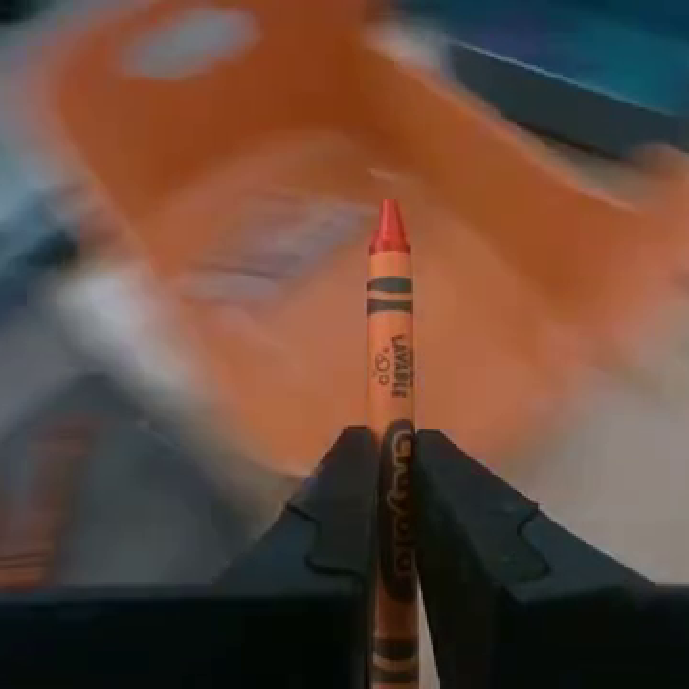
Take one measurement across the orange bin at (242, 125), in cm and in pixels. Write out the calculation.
True span ≈ 29.4 cm
Edges: (42, 102), (591, 365)
Apparent span = √((591 − 42)² + (365 − 102)²) = 609 px
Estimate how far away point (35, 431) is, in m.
0.320
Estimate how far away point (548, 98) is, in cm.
35.5
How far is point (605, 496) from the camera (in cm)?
27.5
